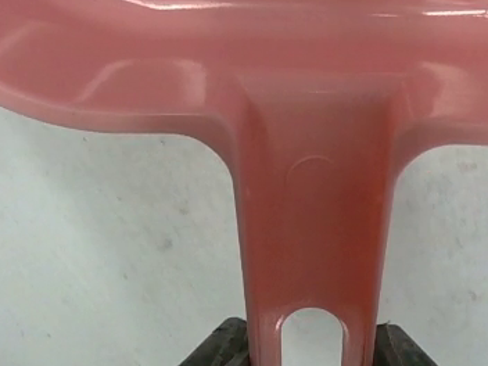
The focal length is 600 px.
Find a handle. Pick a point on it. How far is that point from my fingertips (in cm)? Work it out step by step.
Where the fingertips would meet: at (310, 332), depth ≈ 14.9 cm
Handle: at (312, 172), depth ≈ 10.4 cm
Forward = object depth - fingertip depth = 10.4 - 14.9 = -4.5 cm
Right of the fingertips ≈ 0.1 cm
Down from the fingertips ≈ -3.3 cm
Distance = √(forward² + right² + down²) = √((-4.5)² + 0.1² + (-3.3)²) = 5.6 cm
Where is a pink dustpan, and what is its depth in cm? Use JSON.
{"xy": [329, 47], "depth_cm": 10.8}
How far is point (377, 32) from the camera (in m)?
0.111
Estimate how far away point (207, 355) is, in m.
0.112
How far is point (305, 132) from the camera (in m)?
0.102
